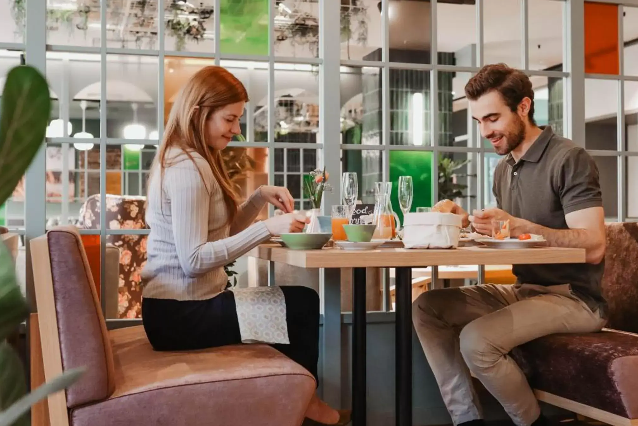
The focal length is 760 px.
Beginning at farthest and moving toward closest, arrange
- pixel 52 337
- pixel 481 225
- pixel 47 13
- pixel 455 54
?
pixel 455 54, pixel 47 13, pixel 481 225, pixel 52 337

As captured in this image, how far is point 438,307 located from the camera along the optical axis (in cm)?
276

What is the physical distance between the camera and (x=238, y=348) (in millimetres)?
2238

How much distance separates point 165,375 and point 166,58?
1436mm

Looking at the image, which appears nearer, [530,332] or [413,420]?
[530,332]

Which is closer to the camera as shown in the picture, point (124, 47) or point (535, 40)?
point (124, 47)

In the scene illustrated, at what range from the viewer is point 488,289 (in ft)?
9.21

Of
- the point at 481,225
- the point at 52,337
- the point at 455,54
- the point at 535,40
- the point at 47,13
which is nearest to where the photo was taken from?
the point at 52,337

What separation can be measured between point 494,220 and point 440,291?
0.59 metres

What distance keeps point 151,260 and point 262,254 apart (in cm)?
33

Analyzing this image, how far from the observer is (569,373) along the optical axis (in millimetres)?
2386

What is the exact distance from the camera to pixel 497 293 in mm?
2776

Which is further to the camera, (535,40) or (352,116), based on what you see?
(535,40)

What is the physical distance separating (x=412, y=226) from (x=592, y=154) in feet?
5.04

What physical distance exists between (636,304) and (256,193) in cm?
146

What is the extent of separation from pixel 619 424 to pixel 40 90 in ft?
7.27

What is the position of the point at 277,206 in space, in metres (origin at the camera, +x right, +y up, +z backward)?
(-0.14, 0.02, -2.67)

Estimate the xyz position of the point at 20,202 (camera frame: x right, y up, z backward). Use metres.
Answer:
(-1.16, 0.04, -3.04)

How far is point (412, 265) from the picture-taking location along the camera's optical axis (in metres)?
1.97

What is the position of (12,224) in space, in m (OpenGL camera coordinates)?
(-1.18, -0.04, -3.01)

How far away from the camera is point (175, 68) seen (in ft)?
9.67

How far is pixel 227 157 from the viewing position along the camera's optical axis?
9.90ft

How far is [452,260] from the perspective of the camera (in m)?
1.99
